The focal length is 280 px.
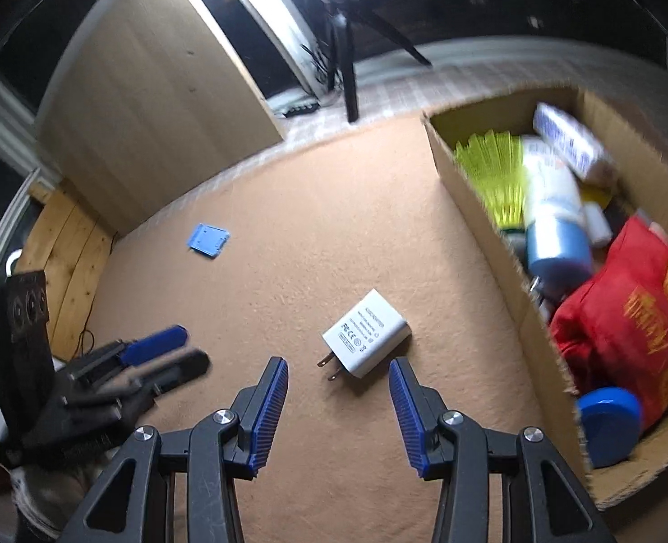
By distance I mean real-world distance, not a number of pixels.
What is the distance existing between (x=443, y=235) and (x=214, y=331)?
0.23 metres

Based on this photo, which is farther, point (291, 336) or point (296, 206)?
point (296, 206)

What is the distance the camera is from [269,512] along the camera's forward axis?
14.9cm

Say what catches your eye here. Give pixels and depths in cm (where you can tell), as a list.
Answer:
- red bag [625,322]
- blue lid [609,420]
- tan carpet [291,259]: 25.7 cm

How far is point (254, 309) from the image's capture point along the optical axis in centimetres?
24.9

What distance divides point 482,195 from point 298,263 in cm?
16.3

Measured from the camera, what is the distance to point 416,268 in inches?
7.76

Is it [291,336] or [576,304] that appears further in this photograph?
[291,336]

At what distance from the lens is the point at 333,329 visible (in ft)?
0.58

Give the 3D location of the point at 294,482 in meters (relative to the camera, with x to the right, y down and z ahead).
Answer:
(-0.029, 0.151, 0.156)

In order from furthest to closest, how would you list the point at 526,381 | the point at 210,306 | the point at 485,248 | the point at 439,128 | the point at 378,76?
the point at 378,76 > the point at 210,306 > the point at 439,128 > the point at 485,248 > the point at 526,381

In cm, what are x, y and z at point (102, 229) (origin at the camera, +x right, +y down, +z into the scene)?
(-67.8, -13.8, 60.0)

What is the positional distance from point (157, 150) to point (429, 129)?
47.1cm

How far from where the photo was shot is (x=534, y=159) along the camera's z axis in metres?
0.16

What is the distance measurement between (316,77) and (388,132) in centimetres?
20.2

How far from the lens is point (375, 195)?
249 millimetres

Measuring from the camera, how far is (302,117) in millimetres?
407

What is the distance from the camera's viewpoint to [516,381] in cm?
13.1
